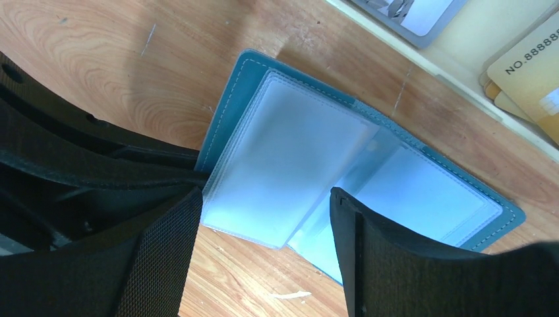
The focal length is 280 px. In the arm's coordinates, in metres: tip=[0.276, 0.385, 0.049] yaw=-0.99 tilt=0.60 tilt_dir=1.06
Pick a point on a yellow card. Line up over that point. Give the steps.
Yellow card: pixel (530, 63)
Where the gripper would land: (265, 194)
Error right in the image ≈ 0.106 m
Error up in the image ≈ 0.065 m
Image right, in the arm's axes = (cos(yaw), sin(yaw)) = (cos(-0.99), sin(-0.99)) = (0.549, -0.836)
Image up, in the arm's axes = (-sin(yaw), cos(yaw)) = (0.836, 0.549)
Move = error right × image right + error up × image up = 0.106 × (0.549, -0.836) + 0.065 × (0.836, 0.549) = (0.113, -0.053) m
New position = tip + move = (0.276, 0.385) + (0.113, -0.053) = (0.389, 0.332) m
Length of the move = √(0.113² + (-0.053)²) = 0.125 m
Lined up already (within 0.02 m)? 0.125 ≥ 0.02, so no
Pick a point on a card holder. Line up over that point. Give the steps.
Card holder: pixel (232, 105)
Where the gripper would land: (265, 194)
Error right in the image ≈ -0.013 m
Error up in the image ≈ 0.047 m
Image right, in the arm's axes = (cos(yaw), sin(yaw)) = (cos(-0.99), sin(-0.99)) = (0.549, -0.836)
Image up, in the arm's axes = (-sin(yaw), cos(yaw)) = (0.836, 0.549)
Move = error right × image right + error up × image up = -0.013 × (0.549, -0.836) + 0.047 × (0.836, 0.549) = (0.032, 0.037) m
New position = tip + move = (0.276, 0.385) + (0.032, 0.037) = (0.308, 0.422) m
Length of the move = √(0.032² + 0.037²) = 0.049 m
Lined up already (within 0.02 m)? 0.049 ≥ 0.02, so no
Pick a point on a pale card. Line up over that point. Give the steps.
Pale card: pixel (415, 13)
Where the gripper would land: (265, 194)
Error right in the image ≈ 0.062 m
Error up in the image ≈ 0.085 m
Image right, in the arm's axes = (cos(yaw), sin(yaw)) = (cos(-0.99), sin(-0.99)) = (0.549, -0.836)
Image up, in the arm's axes = (-sin(yaw), cos(yaw)) = (0.836, 0.549)
Move = error right × image right + error up × image up = 0.062 × (0.549, -0.836) + 0.085 × (0.836, 0.549) = (0.105, -0.005) m
New position = tip + move = (0.276, 0.385) + (0.105, -0.005) = (0.381, 0.380) m
Length of the move = √(0.105² + (-0.005)²) = 0.105 m
Lined up already (within 0.02 m)? 0.105 ≥ 0.02, so no
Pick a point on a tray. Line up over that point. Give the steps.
Tray: pixel (474, 49)
Where the gripper would land: (265, 194)
Error right in the image ≈ 0.089 m
Error up in the image ≈ 0.071 m
Image right, in the arm's axes = (cos(yaw), sin(yaw)) = (cos(-0.99), sin(-0.99)) = (0.549, -0.836)
Image up, in the arm's axes = (-sin(yaw), cos(yaw)) = (0.836, 0.549)
Move = error right × image right + error up × image up = 0.089 × (0.549, -0.836) + 0.071 × (0.836, 0.549) = (0.108, -0.035) m
New position = tip + move = (0.276, 0.385) + (0.108, -0.035) = (0.384, 0.350) m
Length of the move = √(0.108² + (-0.035)²) = 0.114 m
Lined up already (within 0.02 m)? 0.114 ≥ 0.02, so no
